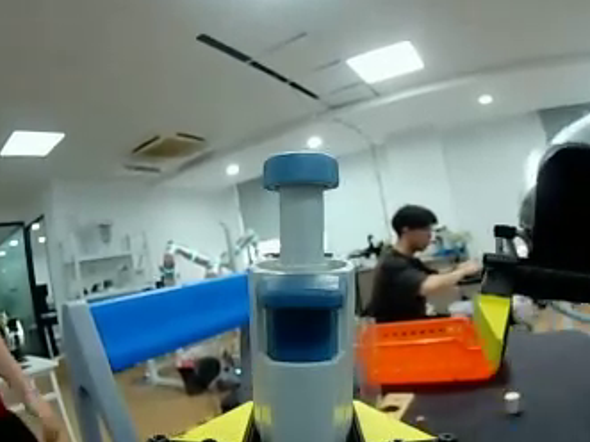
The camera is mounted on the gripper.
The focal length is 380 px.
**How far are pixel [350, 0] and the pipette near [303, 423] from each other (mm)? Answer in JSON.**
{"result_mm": 2739}

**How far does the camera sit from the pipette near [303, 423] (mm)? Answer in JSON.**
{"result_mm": 84}

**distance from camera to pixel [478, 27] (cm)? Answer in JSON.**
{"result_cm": 265.5}

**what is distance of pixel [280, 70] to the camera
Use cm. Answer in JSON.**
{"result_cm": 316.2}

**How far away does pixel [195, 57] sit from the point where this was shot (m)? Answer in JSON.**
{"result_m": 2.686}

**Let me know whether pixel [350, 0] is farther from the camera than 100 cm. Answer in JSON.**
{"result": true}

